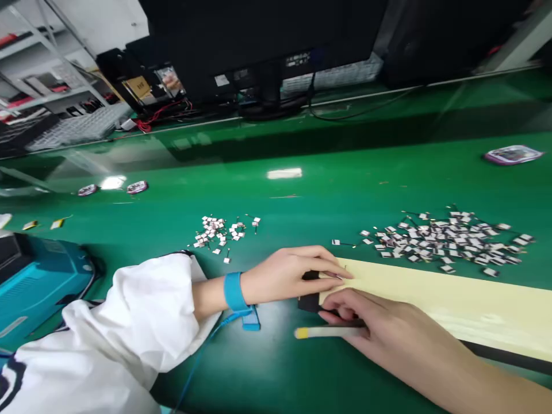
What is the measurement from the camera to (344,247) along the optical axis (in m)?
0.261

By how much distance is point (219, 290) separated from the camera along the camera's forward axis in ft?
0.608

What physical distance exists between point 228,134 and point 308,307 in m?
0.654

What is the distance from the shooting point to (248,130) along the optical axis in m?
0.587

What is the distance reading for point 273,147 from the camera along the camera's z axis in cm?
66.2

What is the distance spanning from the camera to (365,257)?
9.91 inches

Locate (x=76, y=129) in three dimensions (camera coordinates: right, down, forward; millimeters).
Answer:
(-808, -428, 571)

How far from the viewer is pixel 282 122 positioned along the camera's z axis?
1.818ft

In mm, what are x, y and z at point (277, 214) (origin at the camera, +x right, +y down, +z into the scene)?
(0, 16, 310)

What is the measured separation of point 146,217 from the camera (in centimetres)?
41.3

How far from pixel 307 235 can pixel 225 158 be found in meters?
0.588

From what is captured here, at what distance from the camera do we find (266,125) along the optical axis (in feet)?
1.866

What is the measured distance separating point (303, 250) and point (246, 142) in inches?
22.98

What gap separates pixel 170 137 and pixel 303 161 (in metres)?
0.519

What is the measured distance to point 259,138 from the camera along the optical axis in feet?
2.068

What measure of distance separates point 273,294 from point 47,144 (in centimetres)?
109.8

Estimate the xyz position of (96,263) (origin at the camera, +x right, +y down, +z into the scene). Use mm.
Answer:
(-310, 131, 244)
